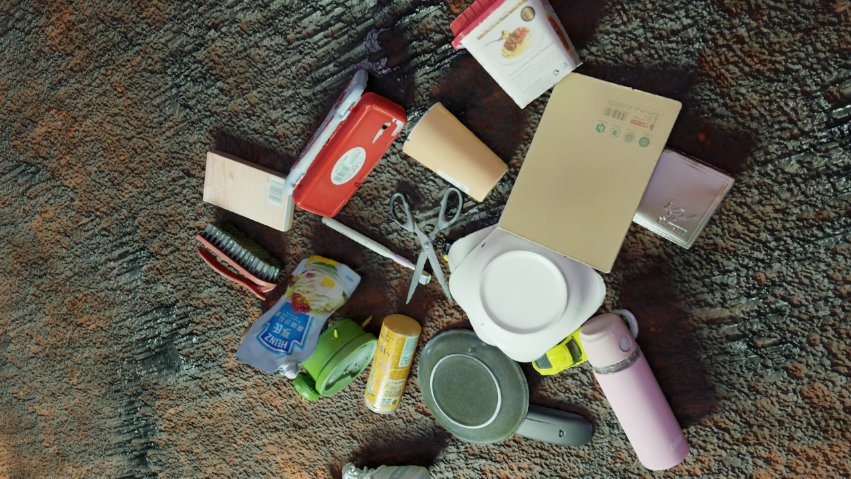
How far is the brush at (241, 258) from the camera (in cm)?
97.6
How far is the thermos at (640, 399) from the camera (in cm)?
77.3
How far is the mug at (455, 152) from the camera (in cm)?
78.3
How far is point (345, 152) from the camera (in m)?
0.808
